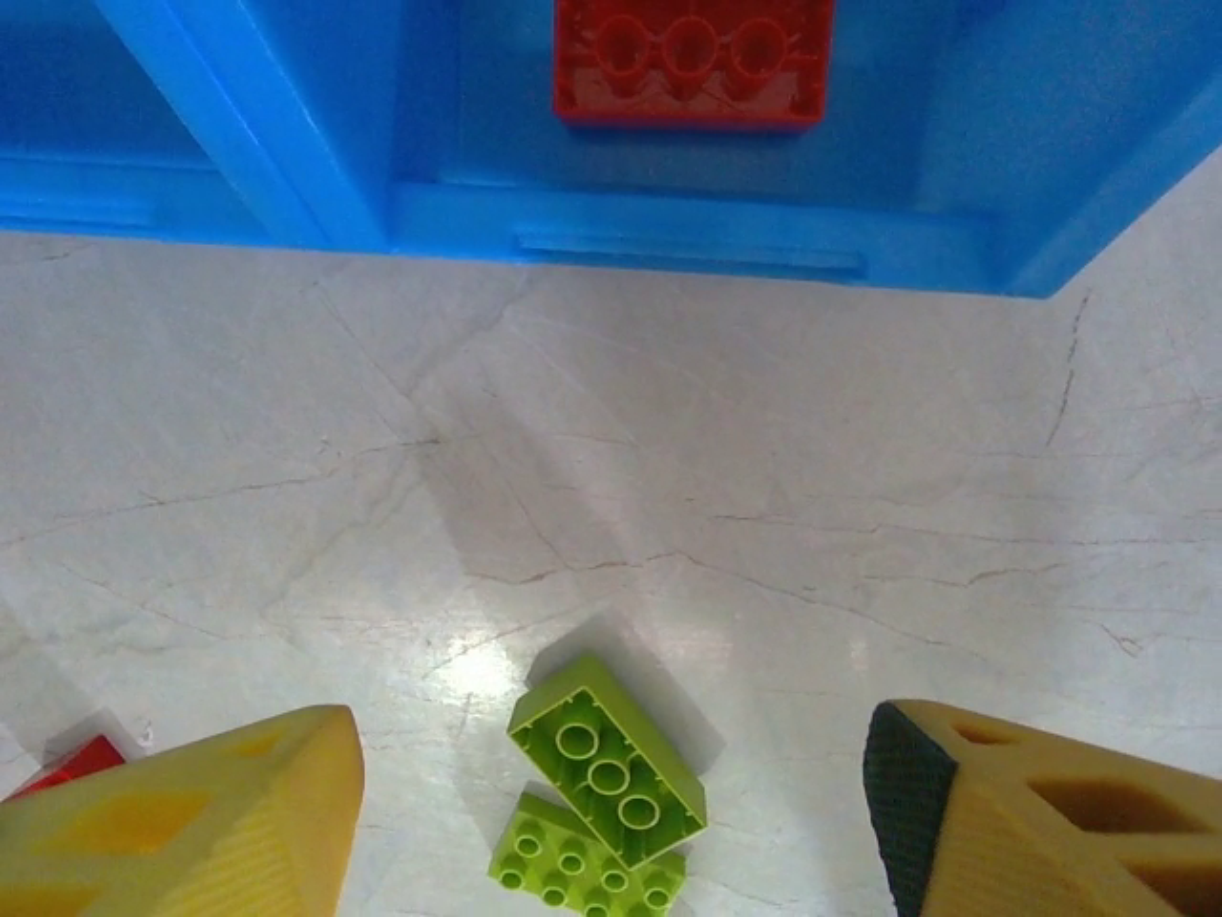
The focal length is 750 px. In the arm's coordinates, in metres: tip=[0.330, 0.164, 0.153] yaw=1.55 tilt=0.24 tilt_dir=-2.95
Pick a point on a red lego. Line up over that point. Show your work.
Red lego: pixel (728, 65)
Going straight down, the gripper lands at: (634, 473)
Gap right in the picture ≈ 0.024 m
Gap up in the picture ≈ 0.106 m
Picture right, in the arm's axes = (cos(yaw), sin(yaw)) = (cos(1.55), sin(1.55)) = (0.021, 1.000)
Picture up, in the arm's axes = (-sin(yaw), cos(yaw)) = (-1.000, 0.021)
Move = gap right × picture right + gap up × picture up = 0.024 × (0.021, 1.000) + 0.106 × (-1.000, 0.021) = (-0.105, 0.026) m
Target = tip + move = (0.330, 0.164) + (-0.105, 0.026) = (0.225, 0.190) m
Length of the move = √((-0.105)² + 0.026²) = 0.108 m
Lined up before the move (within 0.02 m)? 0.108 ≥ 0.02, so no
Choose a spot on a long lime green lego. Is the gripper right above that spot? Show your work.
Long lime green lego: pixel (592, 740)
Going straight down, the gripper lands at: (634, 473)
Gap right in the picture ≈ -0.013 m
Gap up in the picture ≈ -0.083 m
Picture right, in the arm's axes = (cos(yaw), sin(yaw)) = (cos(1.55), sin(1.55)) = (0.021, 1.000)
Picture up, in the arm's axes = (-sin(yaw), cos(yaw)) = (-1.000, 0.021)
Move = gap right × picture right + gap up × picture up = -0.013 × (0.021, 1.000) + (-0.083) × (-1.000, 0.021) = (0.083, -0.015) m
Target = tip + move = (0.330, 0.164) + (0.083, -0.015) = (0.413, 0.149) m
Length of the move = √(0.083² + (-0.015)²) = 0.084 m
Lined up (within 0.02 m)? 0.084 ≥ 0.02, so no
